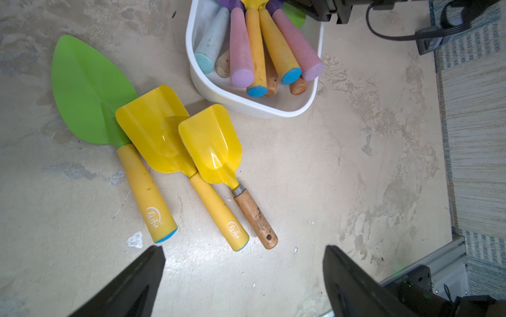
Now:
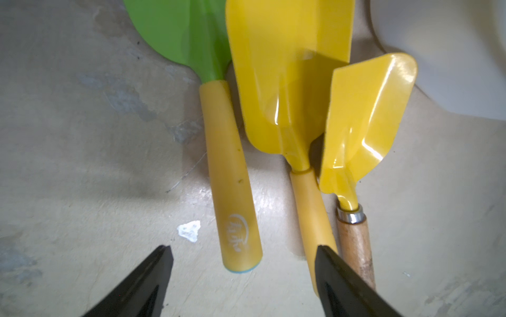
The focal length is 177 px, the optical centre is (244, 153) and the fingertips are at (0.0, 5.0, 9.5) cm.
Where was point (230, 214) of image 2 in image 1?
[146, 208]
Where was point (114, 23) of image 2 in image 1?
[64, 136]
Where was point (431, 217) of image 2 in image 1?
[302, 177]
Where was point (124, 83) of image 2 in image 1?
[74, 163]
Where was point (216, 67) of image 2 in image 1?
[123, 139]
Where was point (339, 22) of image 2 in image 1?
[173, 102]
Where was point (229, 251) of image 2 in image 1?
[152, 229]
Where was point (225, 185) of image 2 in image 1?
[139, 193]
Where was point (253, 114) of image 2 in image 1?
[151, 155]
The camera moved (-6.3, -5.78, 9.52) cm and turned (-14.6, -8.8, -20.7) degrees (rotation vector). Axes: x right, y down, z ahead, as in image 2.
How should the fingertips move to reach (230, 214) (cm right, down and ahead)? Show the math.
Match in image 1: (146, 208)
Lens distortion: small
Corrected for the turn = (146, 208) rotated by (14.6, 8.8, 20.7) degrees = (176, 130)
Disparity in y = 130 − 214 = -84 px
Pixels from centre = 130 − 153 = -23 px
Depth = (focal length × move down − pixels from centre × move ahead) / disparity = (177 × (-5.78) − (-23) × 9.52) / (-84) = (-1023.06 − (-218.96)) / (-84) = -804.1 / (-84) = 9.6 cm
Right of the camera ≈ -0.7 cm
Down from the camera ≈ 3.0 cm
From the fingertips = (right, down, depth) − fingertips = (-0.7, 3.0, 9.6) − (0.0, 5.0, 9.5) = (-0.7, -2.0, 0.1) cm
If I closed now, would that point be between the fingertips? maybe
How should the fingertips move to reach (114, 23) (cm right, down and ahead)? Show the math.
Match in image 1: (64, 136)
Lens distortion: small, but non-square pixels can throw off triangulation
Depth ≈ 8.7 cm
Right of the camera ≈ -6.4 cm
Down from the camera ≈ -6.0 cm
From the fingertips = (right, down, depth) − fingertips = (-6.4, -6.0, 8.7) − (0.0, 5.0, 9.5) = (-6.4, -11.0, -0.8) cm
If I closed now, would that point be between the fingertips? no
